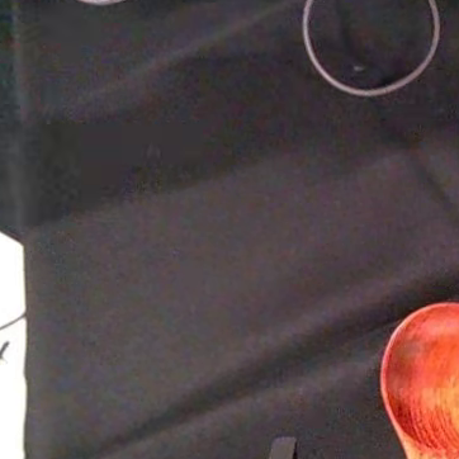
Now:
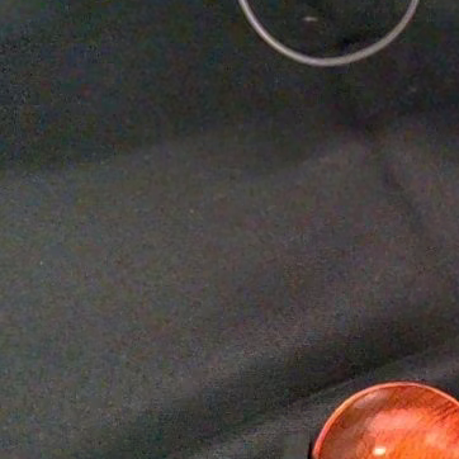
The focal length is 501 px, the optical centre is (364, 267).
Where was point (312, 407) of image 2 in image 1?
[376, 339]
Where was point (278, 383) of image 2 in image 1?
[349, 324]
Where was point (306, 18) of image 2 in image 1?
[354, 67]
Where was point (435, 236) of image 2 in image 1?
out of view
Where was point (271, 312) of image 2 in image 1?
[341, 276]
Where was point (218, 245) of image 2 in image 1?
[299, 232]
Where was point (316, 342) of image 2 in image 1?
[376, 294]
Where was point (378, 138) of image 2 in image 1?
[415, 148]
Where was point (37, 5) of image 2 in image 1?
[158, 80]
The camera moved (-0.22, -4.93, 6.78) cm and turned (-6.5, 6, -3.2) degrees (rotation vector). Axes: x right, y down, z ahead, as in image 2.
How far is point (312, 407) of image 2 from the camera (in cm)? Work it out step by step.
Same point in image 1: (376, 339)
Lens distortion: small
Without the rotation = (376, 339) rotated by (6.5, -6, 3.2) degrees = (321, 281)
Disparity in y = 281 − 407 = -126 px
Pixels from centre = 281 − 267 = 14 px
Depth = (focal length × move down − pixels from centre × move ahead) ÷ disparity = (501 × (-4.93) − 14 × 6.78) ÷ (-126) = (-2469.93 − 94.92) ÷ (-126) = -2564.85 ÷ (-126) = 20.4 cm
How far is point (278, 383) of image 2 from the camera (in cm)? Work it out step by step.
Same point in image 1: (349, 324)
Lens distortion: small
Without the rotation = (349, 324) rotated by (6.5, -6, 3.2) degrees = (295, 265)
Disparity in y = 265 − 383 = -118 px
Pixels from centre = 265 − 267 = -2 px
Depth = (focal length × move down − pixels from centre × move ahead) ÷ disparity = (501 × (-4.93) − (-2) × 6.78) ÷ (-118) = (-2469.93 − (-13.56)) ÷ (-118) = -2456.37 ÷ (-118) = 20.8 cm
